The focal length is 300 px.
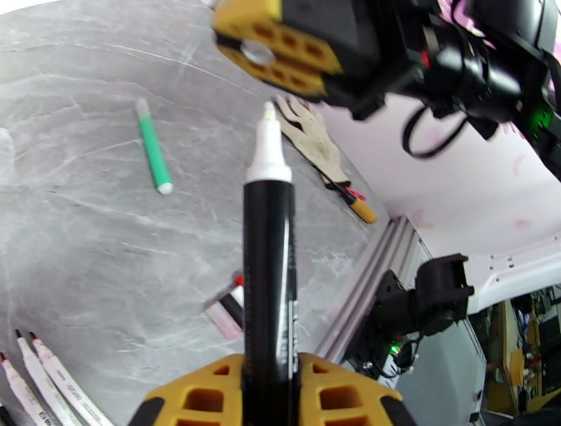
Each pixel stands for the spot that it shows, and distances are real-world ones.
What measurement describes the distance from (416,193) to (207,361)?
55.2 cm

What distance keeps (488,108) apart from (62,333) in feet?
1.117

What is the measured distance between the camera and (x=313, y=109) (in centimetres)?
55.4

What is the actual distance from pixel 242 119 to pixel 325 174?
15.8 centimetres

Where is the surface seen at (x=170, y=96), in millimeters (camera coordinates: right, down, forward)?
(-140, -170, 356)

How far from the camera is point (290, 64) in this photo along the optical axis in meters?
0.129

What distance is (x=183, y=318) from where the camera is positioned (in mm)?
242

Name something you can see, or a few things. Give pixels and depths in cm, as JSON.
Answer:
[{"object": "glossy black pen", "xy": [268, 280], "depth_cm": 7.2}]

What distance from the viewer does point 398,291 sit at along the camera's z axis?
453 millimetres

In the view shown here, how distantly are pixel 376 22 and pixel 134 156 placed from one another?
10.52 inches

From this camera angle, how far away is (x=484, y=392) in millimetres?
547

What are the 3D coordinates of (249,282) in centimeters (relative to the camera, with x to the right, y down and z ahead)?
(-0.6, 1.6, 7.4)

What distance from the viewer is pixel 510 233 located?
1.643 ft

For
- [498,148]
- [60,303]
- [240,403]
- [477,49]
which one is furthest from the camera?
[498,148]

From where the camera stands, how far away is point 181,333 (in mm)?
235

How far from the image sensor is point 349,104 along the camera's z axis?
145mm

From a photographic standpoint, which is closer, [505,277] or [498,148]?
[505,277]

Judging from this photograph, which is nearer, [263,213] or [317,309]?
[263,213]
